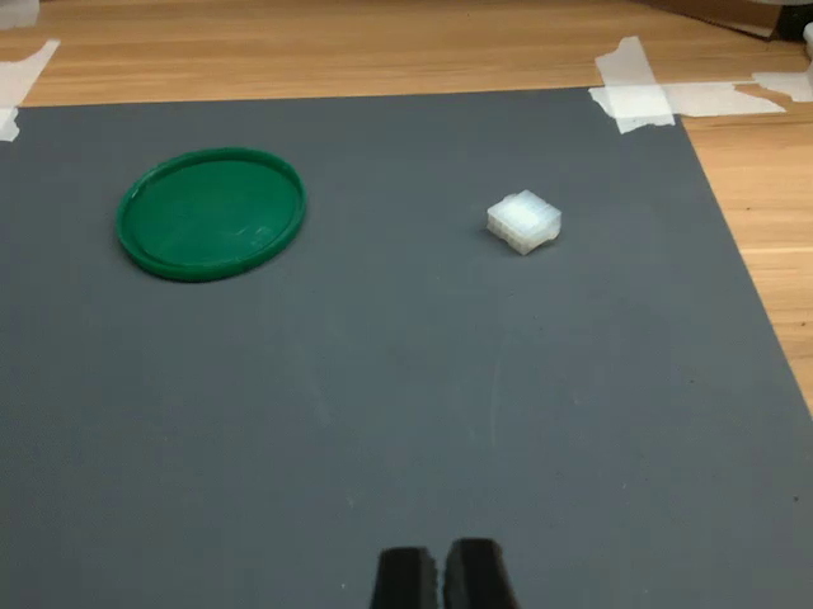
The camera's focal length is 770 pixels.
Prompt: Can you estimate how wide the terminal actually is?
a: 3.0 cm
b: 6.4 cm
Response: a

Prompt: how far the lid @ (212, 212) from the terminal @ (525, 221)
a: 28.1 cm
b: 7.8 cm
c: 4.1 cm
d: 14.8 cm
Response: d

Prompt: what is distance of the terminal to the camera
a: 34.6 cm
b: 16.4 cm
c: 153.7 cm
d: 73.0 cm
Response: a

